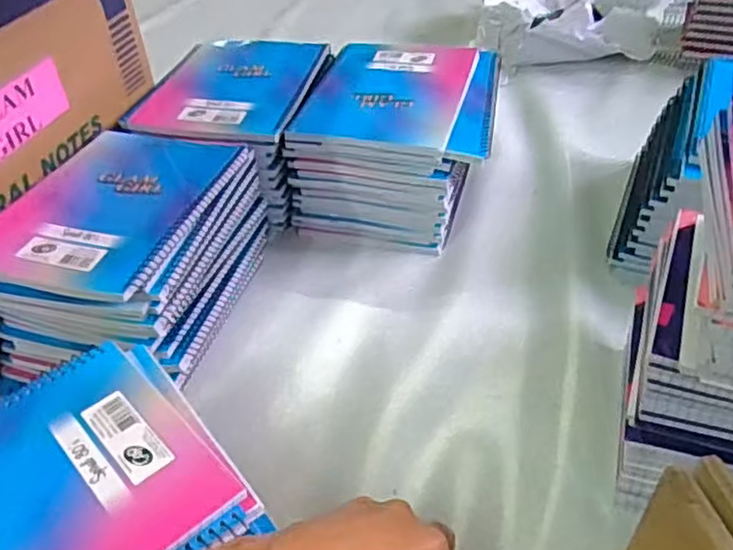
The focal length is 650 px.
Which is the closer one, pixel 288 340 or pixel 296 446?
pixel 296 446

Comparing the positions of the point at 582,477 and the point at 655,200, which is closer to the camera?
the point at 582,477

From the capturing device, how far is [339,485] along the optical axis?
1.510 ft

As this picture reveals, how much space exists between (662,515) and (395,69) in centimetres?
50.1

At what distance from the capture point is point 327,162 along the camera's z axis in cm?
61.1

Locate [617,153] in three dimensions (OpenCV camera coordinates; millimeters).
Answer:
(286, -138, 744)

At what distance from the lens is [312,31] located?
3.668ft

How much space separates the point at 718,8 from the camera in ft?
2.830

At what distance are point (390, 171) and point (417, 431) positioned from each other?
0.785 feet

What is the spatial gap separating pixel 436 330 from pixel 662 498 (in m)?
0.256

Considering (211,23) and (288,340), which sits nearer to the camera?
(288,340)

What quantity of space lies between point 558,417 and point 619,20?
702mm

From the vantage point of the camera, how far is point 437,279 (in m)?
0.618

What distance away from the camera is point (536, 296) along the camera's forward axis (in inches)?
22.74

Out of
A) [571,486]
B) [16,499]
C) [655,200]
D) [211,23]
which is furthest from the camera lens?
[211,23]

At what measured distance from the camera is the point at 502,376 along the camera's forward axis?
1.681ft

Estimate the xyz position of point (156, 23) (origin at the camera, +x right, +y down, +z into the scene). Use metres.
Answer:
(-0.349, -0.417, 1.083)

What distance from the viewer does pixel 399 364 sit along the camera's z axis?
54.6 cm

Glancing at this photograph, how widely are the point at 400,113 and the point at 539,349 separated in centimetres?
25.1

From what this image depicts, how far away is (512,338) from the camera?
539 millimetres

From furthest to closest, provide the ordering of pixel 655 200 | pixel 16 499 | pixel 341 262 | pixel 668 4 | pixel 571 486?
pixel 668 4 > pixel 341 262 > pixel 655 200 > pixel 571 486 > pixel 16 499

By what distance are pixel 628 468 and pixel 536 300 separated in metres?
0.186

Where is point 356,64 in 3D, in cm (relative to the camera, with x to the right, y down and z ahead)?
(-1.0, -22.5, 69.5)
